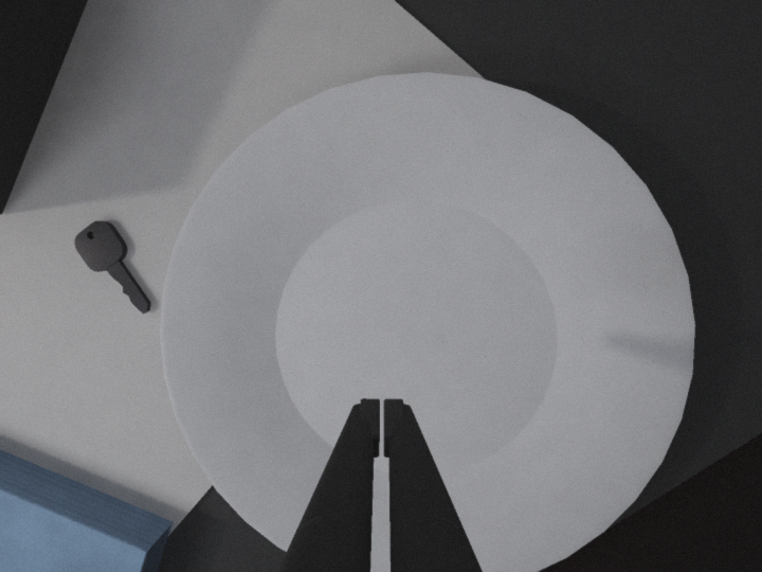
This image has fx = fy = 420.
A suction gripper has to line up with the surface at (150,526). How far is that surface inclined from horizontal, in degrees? 90°
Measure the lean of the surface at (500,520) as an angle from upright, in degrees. 71°
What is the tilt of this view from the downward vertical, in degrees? 9°
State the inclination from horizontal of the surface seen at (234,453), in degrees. 19°
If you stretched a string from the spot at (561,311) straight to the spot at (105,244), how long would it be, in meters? 0.224 m
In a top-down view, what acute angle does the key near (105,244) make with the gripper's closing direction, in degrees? 56°
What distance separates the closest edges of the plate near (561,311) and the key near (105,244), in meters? 0.025 m
